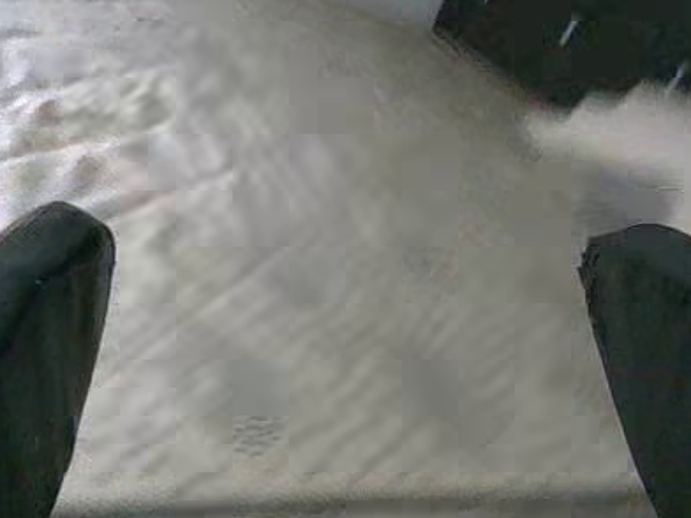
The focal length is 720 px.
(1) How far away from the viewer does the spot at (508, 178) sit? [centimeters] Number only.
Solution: 96.4
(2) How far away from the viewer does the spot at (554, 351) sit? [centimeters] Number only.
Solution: 59.0
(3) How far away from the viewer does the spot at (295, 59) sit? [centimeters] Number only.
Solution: 105.8
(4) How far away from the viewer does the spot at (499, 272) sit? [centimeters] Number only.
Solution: 68.3
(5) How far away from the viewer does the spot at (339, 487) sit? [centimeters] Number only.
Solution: 37.5
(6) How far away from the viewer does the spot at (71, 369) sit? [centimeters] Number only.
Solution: 8.4
